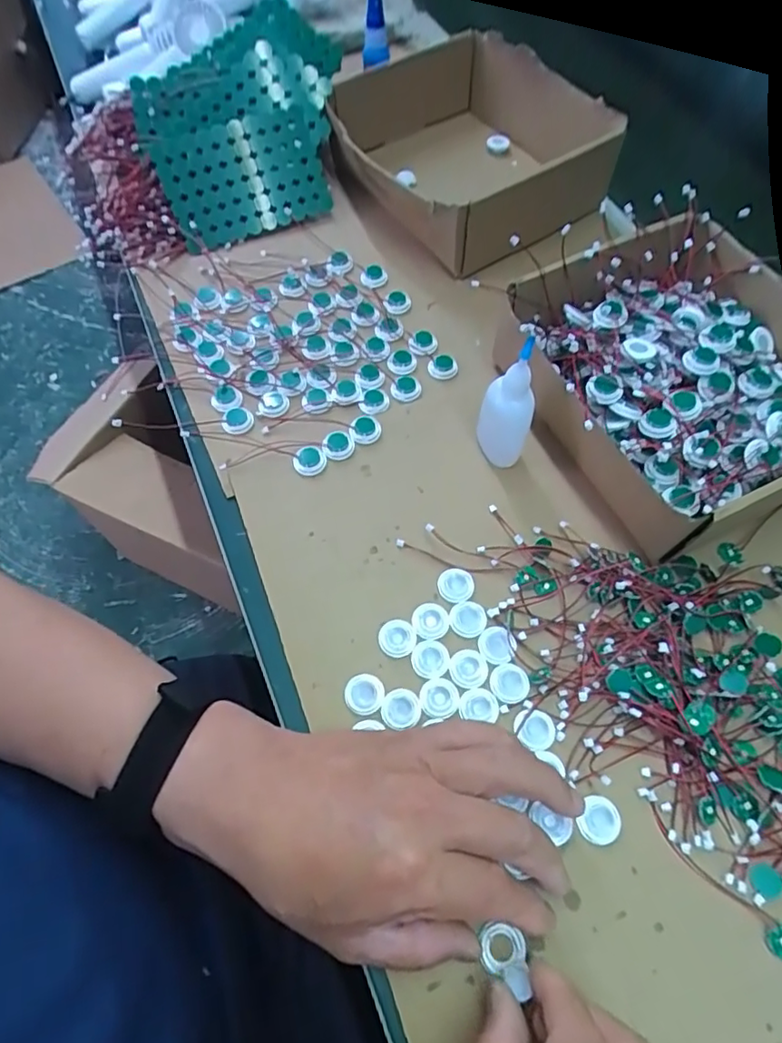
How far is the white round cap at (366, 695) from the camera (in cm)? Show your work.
Opposite edges: (364, 673), (364, 716)
Physical size: about 2.5 cm
Size in pixels = 716 - 673 = 43 px
Focal length: about 580 px
Distance from the camera = focal length * physical size / size in pixels = 580 * 2.5 / 43 = 33.7 cm
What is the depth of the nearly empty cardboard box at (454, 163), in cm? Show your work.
Opposite edges: (382, 207), (599, 98)
Physical size: about 22.3 cm
Size in pixels = sqrt((599 - 382)^2 + (207 - 98)^2) = 243 px
Distance from the camera = focal length * physical size / size in pixels = 580 * 22.3 / 243 = 53.2 cm
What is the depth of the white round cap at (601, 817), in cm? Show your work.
Opposite edges: (598, 795), (598, 846)
Physical size: about 2.7 cm
Size in pixels = 846 - 795 = 51 px
Distance from the camera = focal length * physical size / size in pixels = 580 * 2.7 / 51 = 30.7 cm
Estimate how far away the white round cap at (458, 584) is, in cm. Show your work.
Opposite edges: (437, 586), (474, 586)
Physical size: about 2.4 cm
Size in pixels = 474 - 437 = 37 px
Distance from the camera = focal length * physical size / size in pixels = 580 * 2.4 / 37 = 37.6 cm
